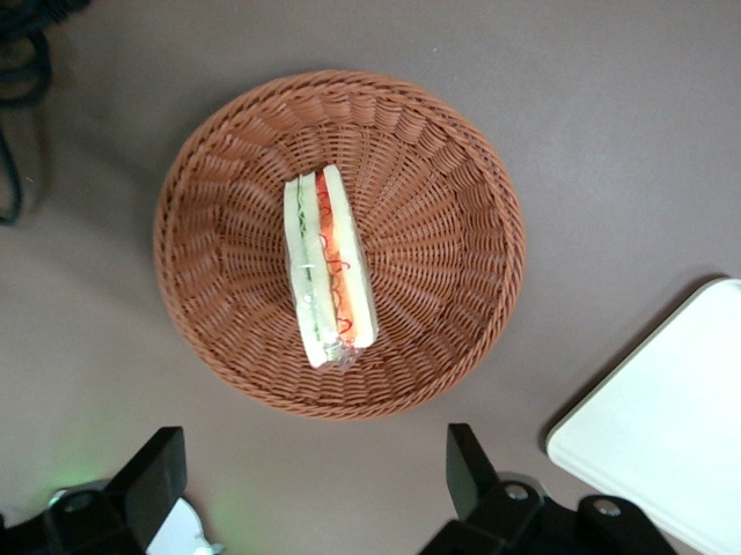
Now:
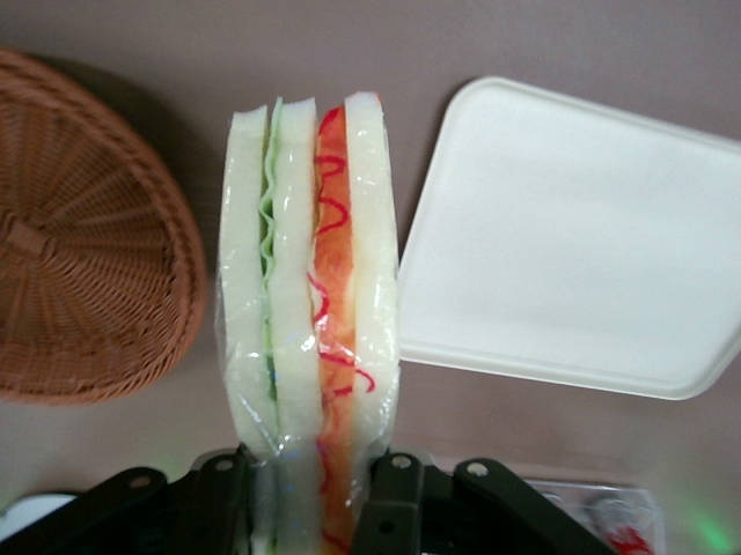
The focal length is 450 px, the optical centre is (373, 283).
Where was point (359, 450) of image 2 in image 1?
moved
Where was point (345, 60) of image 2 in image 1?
[654, 226]
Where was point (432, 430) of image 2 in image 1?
hidden
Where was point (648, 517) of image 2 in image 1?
out of view
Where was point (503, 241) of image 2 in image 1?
[679, 395]
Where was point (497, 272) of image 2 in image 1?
[661, 417]
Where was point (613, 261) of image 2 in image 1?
out of view
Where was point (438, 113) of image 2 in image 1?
[691, 287]
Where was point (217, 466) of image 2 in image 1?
on the gripper
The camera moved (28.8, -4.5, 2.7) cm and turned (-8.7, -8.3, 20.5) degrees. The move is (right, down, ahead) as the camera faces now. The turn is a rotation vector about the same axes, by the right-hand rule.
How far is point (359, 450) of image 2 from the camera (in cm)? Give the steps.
Same point in image 1: it moved, so can't triangulate
Estimated depth ≈ 11.6 cm
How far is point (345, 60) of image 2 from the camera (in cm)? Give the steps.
Same point in image 1: (654, 226)
Lens distortion: small
Corrected for the turn = (654, 226) rotated by (8.7, 8.3, -20.5) degrees = (712, 21)
Disparity in x = 712 - 345 = 367 px
Pixels from centre = 712 - 373 = 339 px
Depth = (focal length * move right - pixels from centre * move ahead) / disparity = (450 * 28.8 - 339 * 2.7) / 367 = (12960 - 915.3) / 367 = 12044.7 / 367 = 32.8 cm
